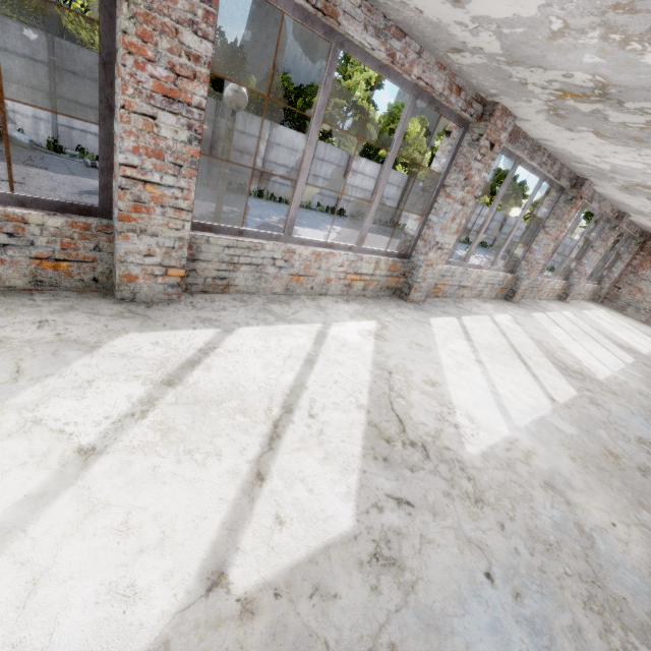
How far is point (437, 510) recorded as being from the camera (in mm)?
2211

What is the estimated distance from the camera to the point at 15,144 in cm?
1174

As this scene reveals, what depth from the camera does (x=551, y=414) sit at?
3926 millimetres

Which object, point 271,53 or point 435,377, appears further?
point 271,53

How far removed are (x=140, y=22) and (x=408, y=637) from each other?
13.1 feet

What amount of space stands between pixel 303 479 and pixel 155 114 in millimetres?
2949

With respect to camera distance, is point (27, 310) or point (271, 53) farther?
point (271, 53)

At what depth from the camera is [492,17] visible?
2707 millimetres

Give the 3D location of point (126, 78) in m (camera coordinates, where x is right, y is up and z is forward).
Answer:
(-1.45, 1.79, 2.37)

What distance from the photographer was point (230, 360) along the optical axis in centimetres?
291

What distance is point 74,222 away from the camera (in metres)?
2.81

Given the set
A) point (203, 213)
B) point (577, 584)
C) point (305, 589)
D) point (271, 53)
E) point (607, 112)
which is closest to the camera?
point (305, 589)

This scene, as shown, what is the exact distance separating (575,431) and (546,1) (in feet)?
13.2

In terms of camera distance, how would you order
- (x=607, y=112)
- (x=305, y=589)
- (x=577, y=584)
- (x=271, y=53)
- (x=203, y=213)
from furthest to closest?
(x=271, y=53)
(x=203, y=213)
(x=607, y=112)
(x=577, y=584)
(x=305, y=589)

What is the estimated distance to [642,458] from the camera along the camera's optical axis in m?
3.69

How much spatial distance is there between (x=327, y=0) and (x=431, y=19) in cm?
100

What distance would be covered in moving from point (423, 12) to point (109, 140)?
9.98 feet

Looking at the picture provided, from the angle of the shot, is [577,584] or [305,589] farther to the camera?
[577,584]

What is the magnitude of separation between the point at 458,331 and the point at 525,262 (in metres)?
4.53

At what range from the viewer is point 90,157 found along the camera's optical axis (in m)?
13.2

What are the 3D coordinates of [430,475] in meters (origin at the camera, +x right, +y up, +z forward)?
(0.80, -1.14, 2.46)

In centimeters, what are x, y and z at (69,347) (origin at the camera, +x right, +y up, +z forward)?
(-193, -16, 246)

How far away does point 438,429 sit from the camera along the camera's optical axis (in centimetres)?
298
